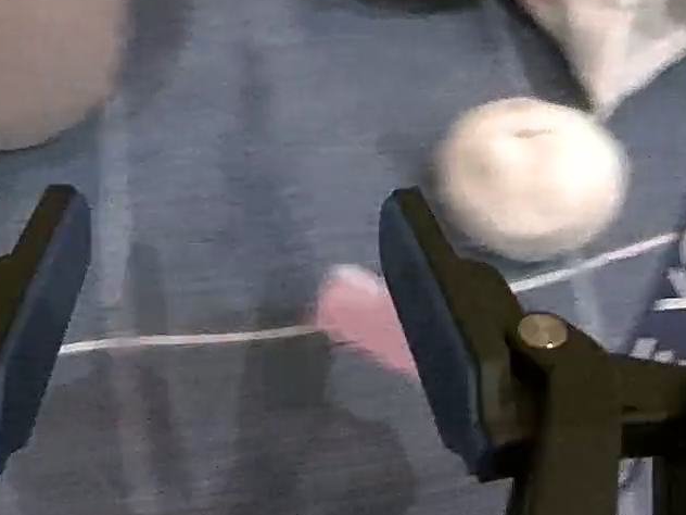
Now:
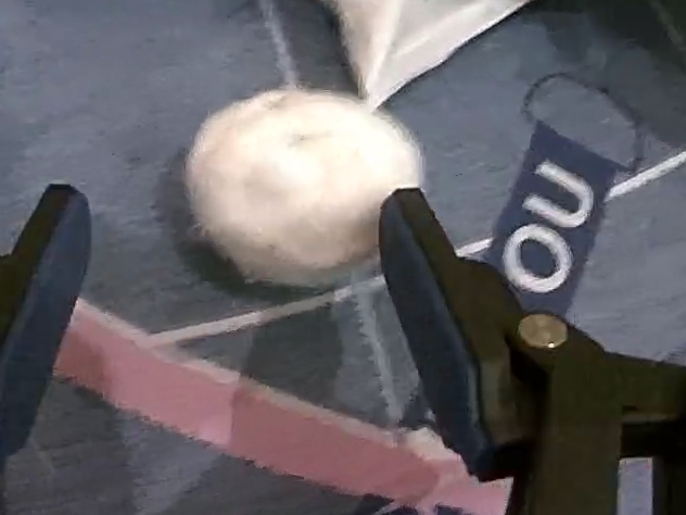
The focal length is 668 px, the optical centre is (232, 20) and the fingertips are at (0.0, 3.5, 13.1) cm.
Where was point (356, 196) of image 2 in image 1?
[579, 195]
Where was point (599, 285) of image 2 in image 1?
out of view
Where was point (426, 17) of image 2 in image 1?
[636, 48]
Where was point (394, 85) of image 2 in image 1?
[617, 101]
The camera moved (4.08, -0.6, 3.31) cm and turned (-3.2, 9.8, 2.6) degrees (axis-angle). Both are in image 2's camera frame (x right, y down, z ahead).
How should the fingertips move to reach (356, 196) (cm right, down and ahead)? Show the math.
Match in image 1: (579, 195)
Lens distortion: too large to triangulate
Depth ~ 12.3 cm
Right of the camera ~ 2.4 cm
Down from the camera ~ 3.4 cm
Offset = (right, down, depth) - fingertips = (2.4, 3.4, 12.3) - (0.0, 3.5, 13.1) = (2.4, -0.1, -0.8) cm
Between the fingers? maybe
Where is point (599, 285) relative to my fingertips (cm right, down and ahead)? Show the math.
Match in image 1: out of view, so can't triangulate
Depth ~ 14.3 cm
Right of the camera ~ 9.4 cm
Down from the camera ~ 6.8 cm
Offset = (right, down, depth) - fingertips = (9.4, 6.8, 14.3) - (0.0, 3.5, 13.1) = (9.4, 3.3, 1.2) cm
Between the fingers? no
